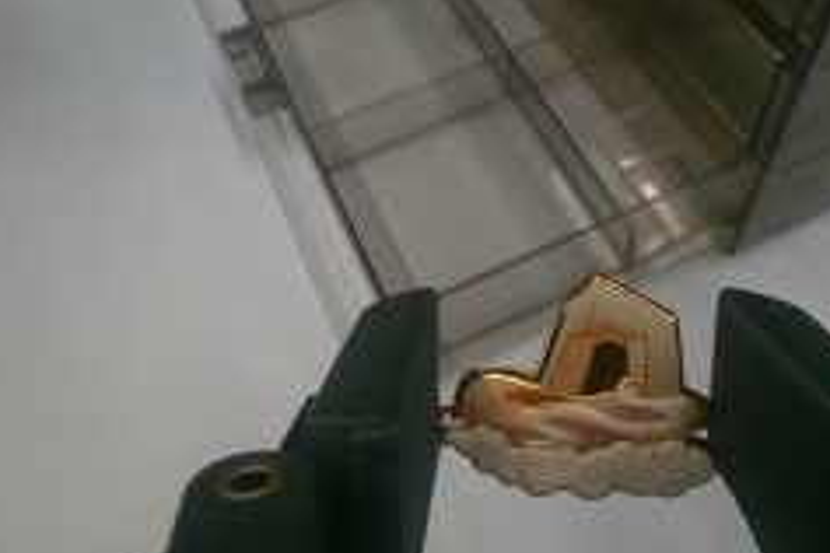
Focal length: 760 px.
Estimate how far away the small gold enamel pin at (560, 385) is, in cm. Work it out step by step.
Real size ~ 2.6 cm
Endpoints: (460, 385), (684, 385)
Apparent size = 684 - 460 = 224 px
Distance from the camera = focal length * real size / apparent size = 760 * 2.6 / 224 = 8.8 cm
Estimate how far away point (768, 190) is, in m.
0.192
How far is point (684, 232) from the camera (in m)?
0.217
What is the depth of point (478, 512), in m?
0.181
